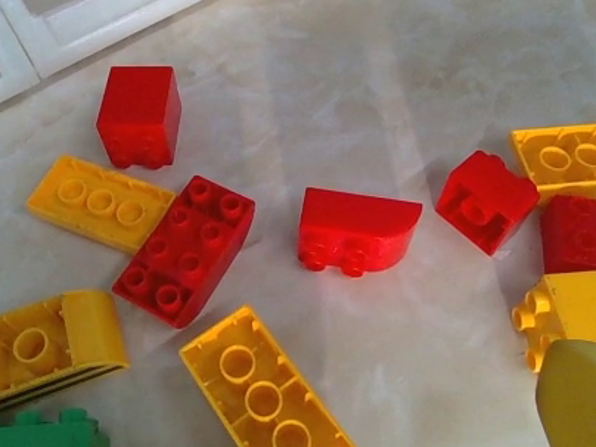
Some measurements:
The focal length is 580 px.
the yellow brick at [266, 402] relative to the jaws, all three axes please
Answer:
0.7 cm to the right, 9.6 cm down and 7.6 cm forward.
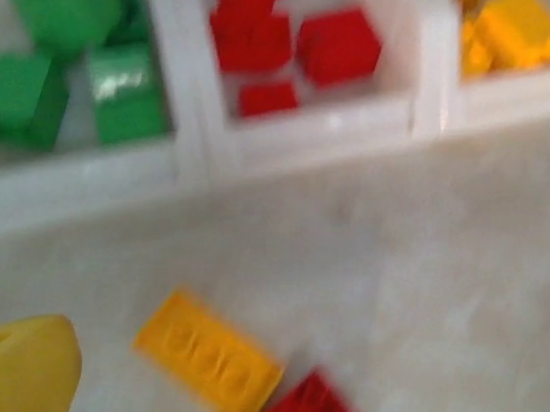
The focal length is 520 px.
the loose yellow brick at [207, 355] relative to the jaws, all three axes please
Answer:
5.8 cm to the left, 11.1 cm down and 10.1 cm forward.
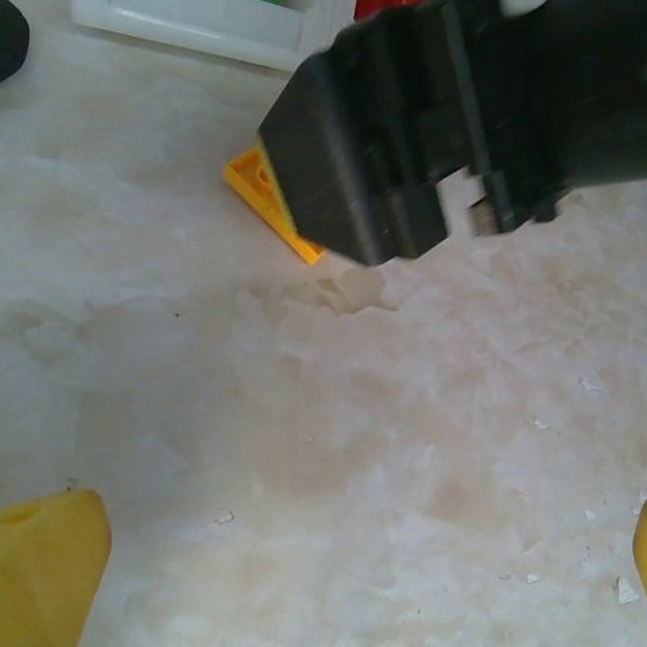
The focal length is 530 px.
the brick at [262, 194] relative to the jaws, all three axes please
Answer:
5.4 cm to the left, 1.6 cm up and 19.3 cm forward.
